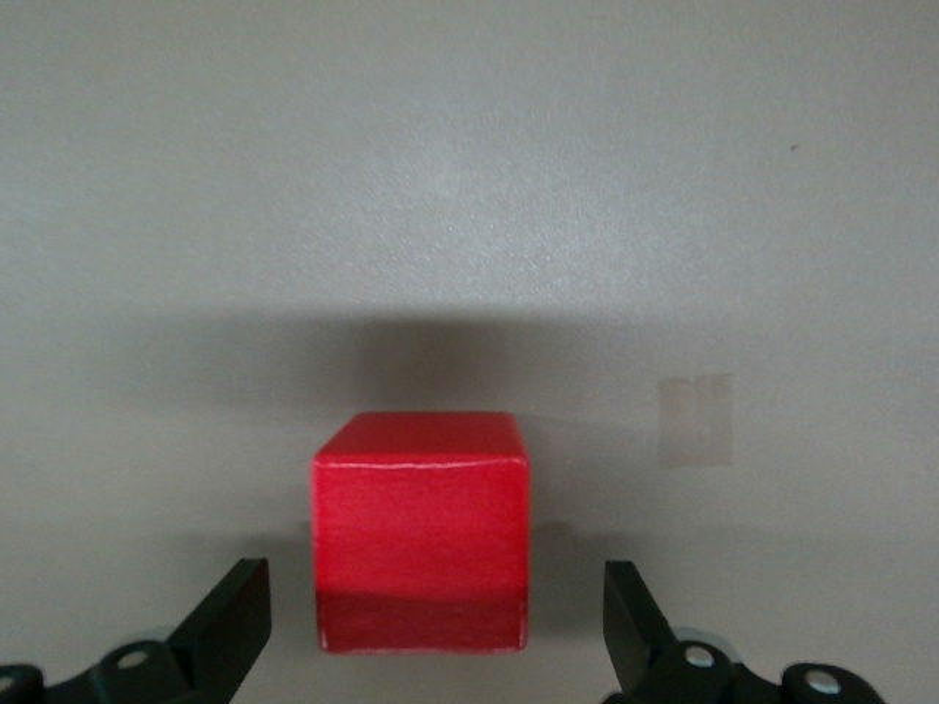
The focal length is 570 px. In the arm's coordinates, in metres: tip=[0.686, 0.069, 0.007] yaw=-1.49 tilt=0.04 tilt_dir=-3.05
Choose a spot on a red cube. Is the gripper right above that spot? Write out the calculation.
Red cube: at (421, 528)
Where the gripper would land: (438, 573)
Error right in the picture ≈ -0.001 m
Error up in the picture ≈ 0.026 m
Picture right, in the arm's axes = (cos(yaw), sin(yaw)) = (cos(-1.49), sin(-1.49)) = (0.081, -0.997)
Picture up, in the arm's axes = (-sin(yaw), cos(yaw)) = (0.997, 0.081)
Move = error right × picture right + error up × picture up = -0.001 × (0.081, -0.997) + 0.026 × (0.997, 0.081) = (0.026, 0.003) m
Goal = tip + move = (0.686, 0.069) + (0.026, 0.003) = (0.712, 0.072) m
Distance to move = √(0.026² + 0.003²) = 0.026 m
Lined up (within 0.02 m)? 0.026 ≥ 0.02, so no
